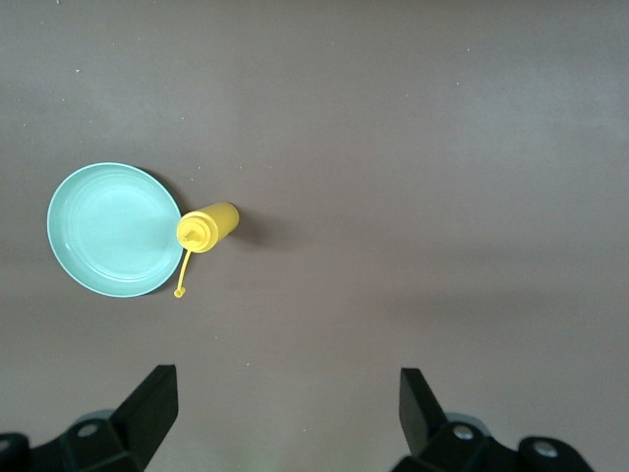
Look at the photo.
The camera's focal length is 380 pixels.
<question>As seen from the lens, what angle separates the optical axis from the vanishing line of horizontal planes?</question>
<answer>about 79°</answer>
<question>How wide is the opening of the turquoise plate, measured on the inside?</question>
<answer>about 7.3 inches</answer>
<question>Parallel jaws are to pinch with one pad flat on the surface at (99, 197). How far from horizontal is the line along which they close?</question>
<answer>about 84°</answer>
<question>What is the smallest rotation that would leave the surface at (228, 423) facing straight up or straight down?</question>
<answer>about 0°</answer>
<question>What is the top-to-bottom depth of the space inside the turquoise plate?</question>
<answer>about 0.7 inches</answer>
